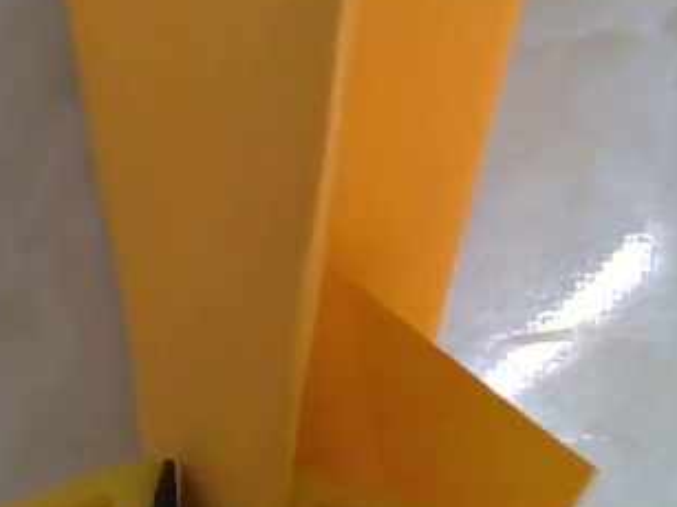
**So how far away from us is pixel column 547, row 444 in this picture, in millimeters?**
about 118 mm

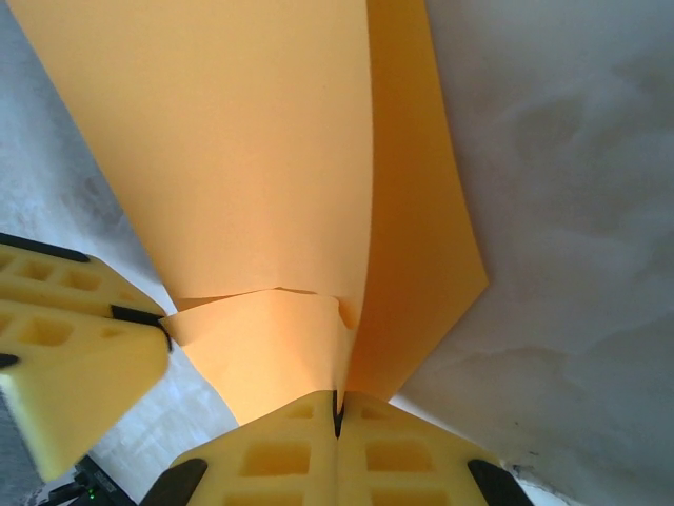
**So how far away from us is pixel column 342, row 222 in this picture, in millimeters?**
about 82 mm

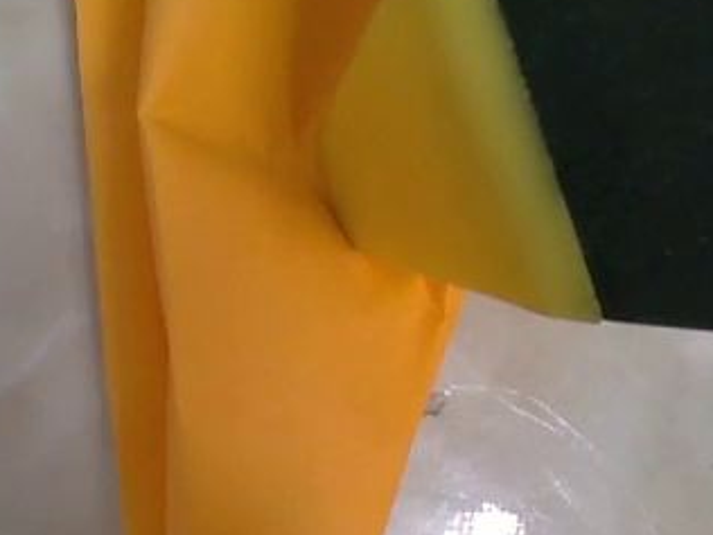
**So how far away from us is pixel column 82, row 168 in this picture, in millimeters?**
about 99 mm

